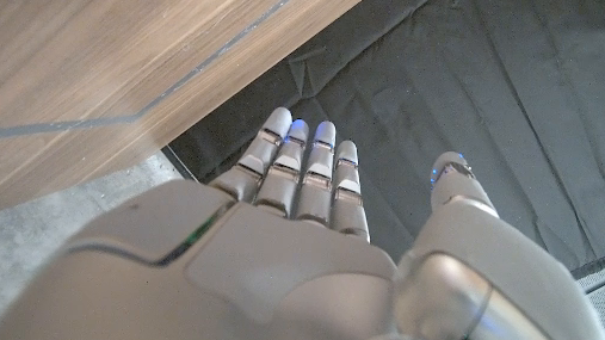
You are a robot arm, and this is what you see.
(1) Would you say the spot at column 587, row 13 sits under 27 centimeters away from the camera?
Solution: no
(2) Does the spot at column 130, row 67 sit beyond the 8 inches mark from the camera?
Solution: yes
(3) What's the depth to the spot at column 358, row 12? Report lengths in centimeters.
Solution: 56.2 centimeters
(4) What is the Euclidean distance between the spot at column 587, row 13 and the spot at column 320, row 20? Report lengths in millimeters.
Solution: 566 millimeters
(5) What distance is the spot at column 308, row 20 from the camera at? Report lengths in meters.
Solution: 0.472 meters
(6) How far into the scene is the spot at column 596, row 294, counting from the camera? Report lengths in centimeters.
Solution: 100.7 centimeters
